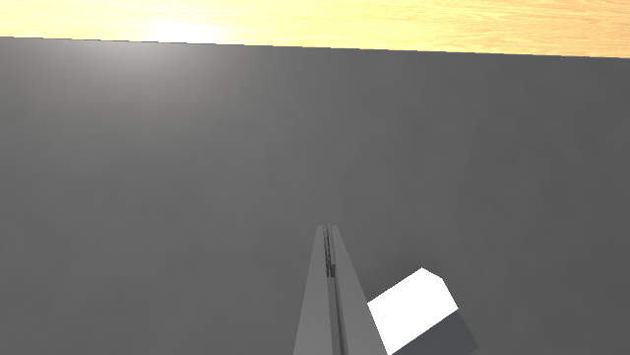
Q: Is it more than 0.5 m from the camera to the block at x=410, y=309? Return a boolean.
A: false
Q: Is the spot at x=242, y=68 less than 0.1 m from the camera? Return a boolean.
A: false
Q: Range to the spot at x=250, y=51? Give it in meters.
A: 0.266 m
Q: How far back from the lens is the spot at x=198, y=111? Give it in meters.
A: 0.258 m
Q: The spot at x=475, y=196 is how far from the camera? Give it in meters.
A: 0.292 m
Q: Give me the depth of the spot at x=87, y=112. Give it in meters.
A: 0.245 m
